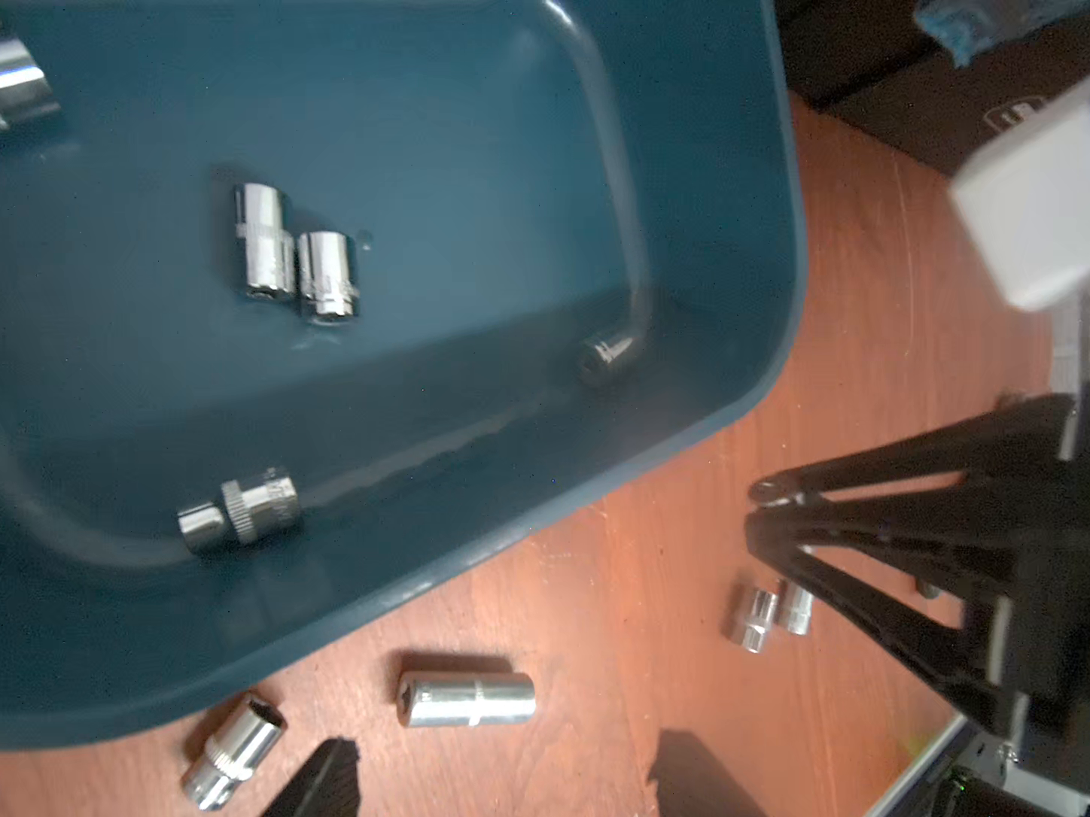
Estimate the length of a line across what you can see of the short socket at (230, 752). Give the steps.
Physical size ≈ 1.5 cm
Opposite edges: (211, 735), (253, 772)
Apparent size = √((253 − 211)² + (772 − 735)²) = 56 px
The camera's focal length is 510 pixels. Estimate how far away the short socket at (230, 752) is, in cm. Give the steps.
Depth = focal length × physical size ÷ apparent size = 510 × 1.5 ÷ 56 = 13.7 cm
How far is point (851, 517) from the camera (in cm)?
15.1
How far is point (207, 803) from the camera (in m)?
0.137
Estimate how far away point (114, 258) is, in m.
0.130
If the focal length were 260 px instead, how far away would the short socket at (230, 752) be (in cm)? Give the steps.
Depth = focal length × physical size ÷ apparent size = 260 × 1.5 ÷ 56 = 7.0 cm
